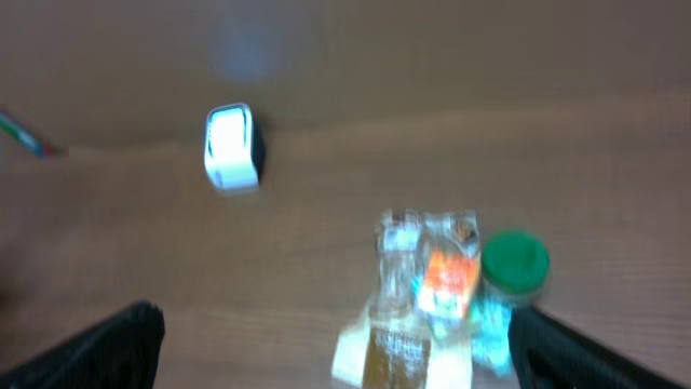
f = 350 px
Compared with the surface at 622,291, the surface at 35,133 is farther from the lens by 46.0cm.
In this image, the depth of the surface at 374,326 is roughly 39.7cm.
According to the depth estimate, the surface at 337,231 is 53.8cm from the camera.
